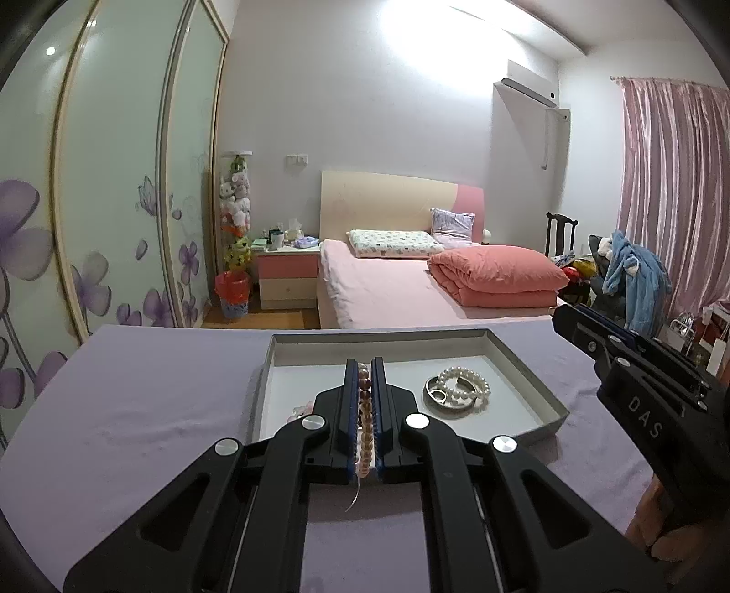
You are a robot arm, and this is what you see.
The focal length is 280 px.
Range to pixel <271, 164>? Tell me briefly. From the viewpoint of this photo, pixel <271, 164> is 191.5 centimeters away.
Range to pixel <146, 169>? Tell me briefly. From the viewpoint of this photo, pixel <146, 169> is 91.1 centimeters away.
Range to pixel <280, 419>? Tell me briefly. From the viewpoint of this photo, pixel <280, 419> is 26.1 centimeters away.
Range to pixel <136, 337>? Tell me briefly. From the viewpoint of this photo, pixel <136, 337> is 34.9 centimeters away.
